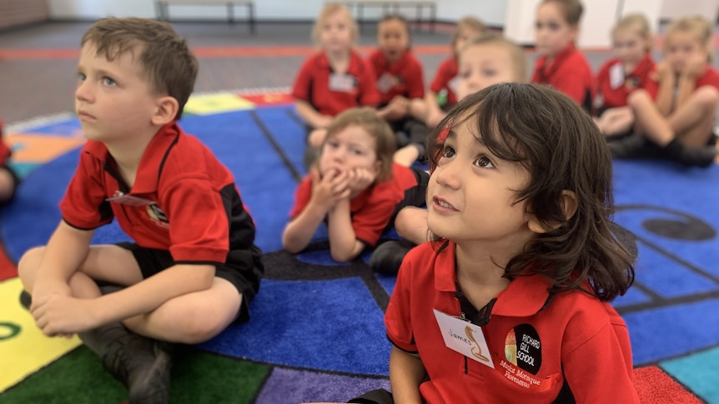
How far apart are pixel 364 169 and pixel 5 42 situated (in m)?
5.09

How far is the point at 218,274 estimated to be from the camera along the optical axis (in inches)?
42.1

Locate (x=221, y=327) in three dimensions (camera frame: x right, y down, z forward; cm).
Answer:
(-26, 24, 103)

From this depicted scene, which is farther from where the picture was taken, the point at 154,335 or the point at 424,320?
the point at 154,335

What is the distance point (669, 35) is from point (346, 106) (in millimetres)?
1431

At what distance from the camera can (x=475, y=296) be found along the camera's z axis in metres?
0.66

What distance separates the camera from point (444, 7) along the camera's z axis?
302 inches

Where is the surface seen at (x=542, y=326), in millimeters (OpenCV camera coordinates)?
(207, 140, 609)

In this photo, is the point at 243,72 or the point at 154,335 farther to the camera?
the point at 243,72

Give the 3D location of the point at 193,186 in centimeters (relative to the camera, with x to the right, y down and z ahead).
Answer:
(-30, -3, 96)

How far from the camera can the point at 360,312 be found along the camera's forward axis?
1.16m

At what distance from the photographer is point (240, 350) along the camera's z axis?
1.07 m

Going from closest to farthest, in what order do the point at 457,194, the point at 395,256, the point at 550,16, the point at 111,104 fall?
the point at 457,194
the point at 111,104
the point at 395,256
the point at 550,16

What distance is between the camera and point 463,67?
173cm

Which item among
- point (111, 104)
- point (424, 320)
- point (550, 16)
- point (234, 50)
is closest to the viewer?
point (424, 320)

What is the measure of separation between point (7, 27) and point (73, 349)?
583cm

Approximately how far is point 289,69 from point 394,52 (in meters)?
1.79

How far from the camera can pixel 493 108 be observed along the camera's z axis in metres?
0.57

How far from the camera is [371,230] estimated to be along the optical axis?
1374mm

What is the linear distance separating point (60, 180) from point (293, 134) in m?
0.97

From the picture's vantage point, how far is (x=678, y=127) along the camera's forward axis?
2.29 m

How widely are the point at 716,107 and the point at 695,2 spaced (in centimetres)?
743

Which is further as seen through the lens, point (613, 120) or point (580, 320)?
point (613, 120)
